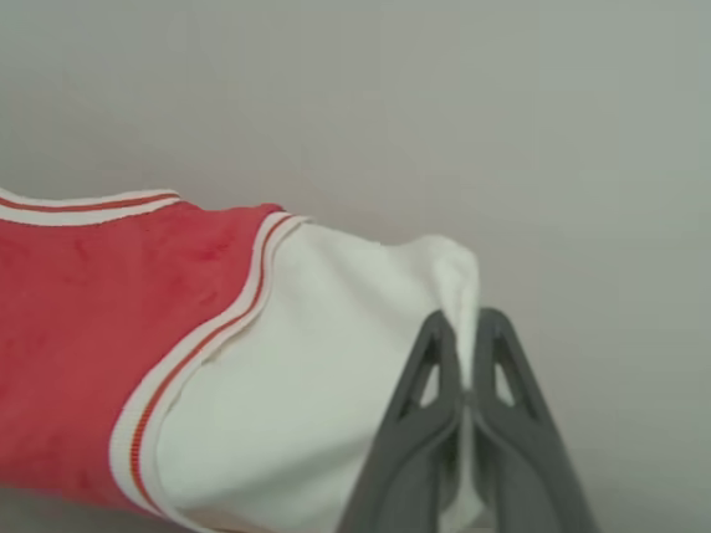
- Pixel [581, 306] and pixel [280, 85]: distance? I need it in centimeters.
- 20.1 cm.
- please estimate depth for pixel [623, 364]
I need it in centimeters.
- 33.7 cm.
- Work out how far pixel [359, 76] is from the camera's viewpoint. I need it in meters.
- 0.308 m.
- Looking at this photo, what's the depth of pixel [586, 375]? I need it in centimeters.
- 34.9 cm.
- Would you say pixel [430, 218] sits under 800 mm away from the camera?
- Yes.
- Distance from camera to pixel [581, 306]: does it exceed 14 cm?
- Yes.
